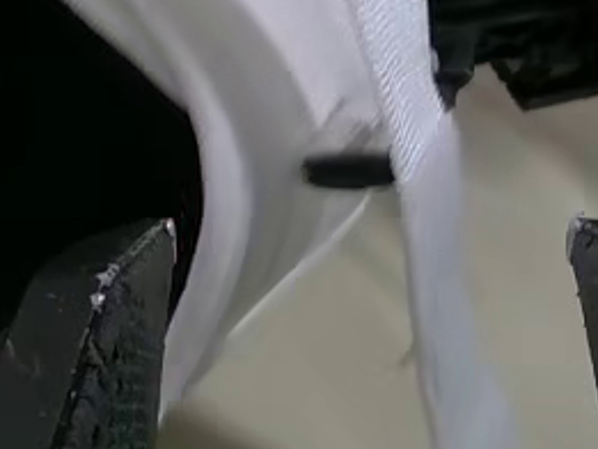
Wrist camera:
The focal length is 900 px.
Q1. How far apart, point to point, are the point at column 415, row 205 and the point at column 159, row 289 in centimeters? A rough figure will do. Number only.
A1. 3

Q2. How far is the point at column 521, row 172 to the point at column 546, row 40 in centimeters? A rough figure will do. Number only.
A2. 5

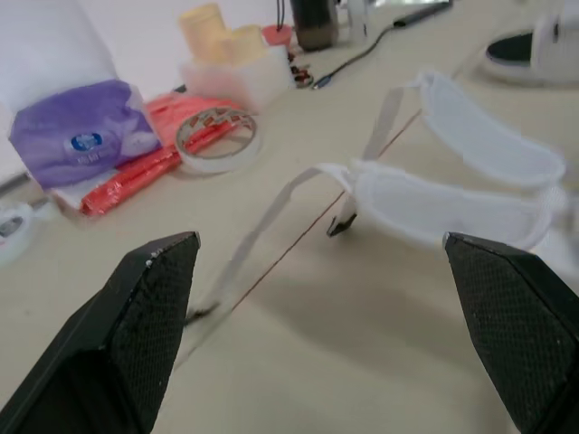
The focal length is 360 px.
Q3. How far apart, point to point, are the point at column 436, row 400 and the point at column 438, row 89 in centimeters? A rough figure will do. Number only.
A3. 14

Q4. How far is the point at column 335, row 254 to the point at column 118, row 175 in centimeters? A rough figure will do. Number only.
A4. 25

